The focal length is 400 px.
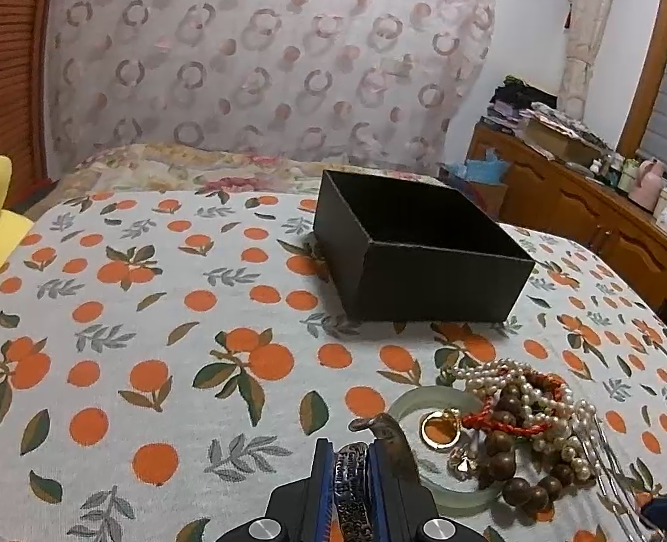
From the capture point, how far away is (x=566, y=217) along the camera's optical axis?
156.8cm

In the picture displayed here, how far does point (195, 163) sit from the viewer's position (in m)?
1.297

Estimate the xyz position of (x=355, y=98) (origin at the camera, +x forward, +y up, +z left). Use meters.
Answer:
(2.053, 0.952, -0.109)

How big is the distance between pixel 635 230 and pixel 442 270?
1.460 m

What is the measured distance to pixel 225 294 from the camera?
25.5 cm

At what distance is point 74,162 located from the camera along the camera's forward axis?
1.835 meters

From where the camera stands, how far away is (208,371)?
0.197 meters

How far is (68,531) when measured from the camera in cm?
10.7

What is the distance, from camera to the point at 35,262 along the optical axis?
0.823 feet

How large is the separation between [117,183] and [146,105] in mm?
1076

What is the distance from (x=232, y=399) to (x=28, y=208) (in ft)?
3.306

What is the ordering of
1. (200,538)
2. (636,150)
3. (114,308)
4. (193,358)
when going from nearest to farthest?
(200,538)
(193,358)
(114,308)
(636,150)

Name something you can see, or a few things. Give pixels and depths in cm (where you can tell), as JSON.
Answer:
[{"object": "gold ring", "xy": [441, 430]}, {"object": "silver engraved bangle", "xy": [356, 515]}, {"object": "orange-print sheet", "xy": [124, 365], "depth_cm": 18.8}, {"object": "open black box", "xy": [418, 254], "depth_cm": 23.2}, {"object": "jade bangle", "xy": [415, 407]}]

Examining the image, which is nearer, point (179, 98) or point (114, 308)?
point (114, 308)

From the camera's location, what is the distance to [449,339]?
25.7cm

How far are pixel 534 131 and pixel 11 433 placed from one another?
2191mm

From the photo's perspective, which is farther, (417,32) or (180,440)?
(417,32)

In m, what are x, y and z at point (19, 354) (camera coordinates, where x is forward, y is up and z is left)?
(0.176, -0.037, 0.182)
